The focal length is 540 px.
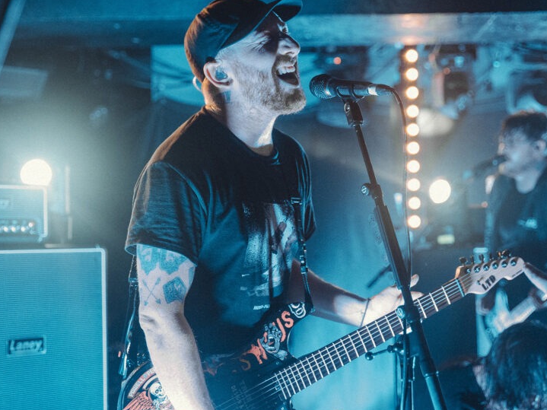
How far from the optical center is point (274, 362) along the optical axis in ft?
6.84

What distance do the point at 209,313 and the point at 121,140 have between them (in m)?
1.41

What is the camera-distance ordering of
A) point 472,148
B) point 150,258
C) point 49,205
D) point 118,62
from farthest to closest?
point 472,148 → point 118,62 → point 49,205 → point 150,258

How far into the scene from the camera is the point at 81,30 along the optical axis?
2824 mm

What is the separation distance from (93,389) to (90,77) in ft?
5.91

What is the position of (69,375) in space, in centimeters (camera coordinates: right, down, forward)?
(-88, 73, 230)

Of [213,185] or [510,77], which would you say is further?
[510,77]

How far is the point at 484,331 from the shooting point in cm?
315

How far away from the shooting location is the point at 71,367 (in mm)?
2309

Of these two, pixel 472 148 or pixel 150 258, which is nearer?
pixel 150 258

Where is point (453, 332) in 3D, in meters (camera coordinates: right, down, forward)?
(1.06, 0.75, 3.16)

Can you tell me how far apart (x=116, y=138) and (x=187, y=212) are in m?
1.34

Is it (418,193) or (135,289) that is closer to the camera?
(135,289)

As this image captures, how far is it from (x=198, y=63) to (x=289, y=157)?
0.57 metres

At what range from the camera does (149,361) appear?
2.06m

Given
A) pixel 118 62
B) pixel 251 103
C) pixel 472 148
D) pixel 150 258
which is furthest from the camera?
pixel 472 148

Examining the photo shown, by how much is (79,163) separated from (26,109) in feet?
1.45

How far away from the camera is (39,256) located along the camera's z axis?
2300 mm

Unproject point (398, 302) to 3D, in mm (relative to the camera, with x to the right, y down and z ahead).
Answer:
(530, 414, 2280)

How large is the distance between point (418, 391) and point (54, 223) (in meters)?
2.22

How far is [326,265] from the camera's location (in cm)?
301

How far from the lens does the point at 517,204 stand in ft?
10.6

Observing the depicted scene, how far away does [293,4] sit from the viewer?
2297 millimetres
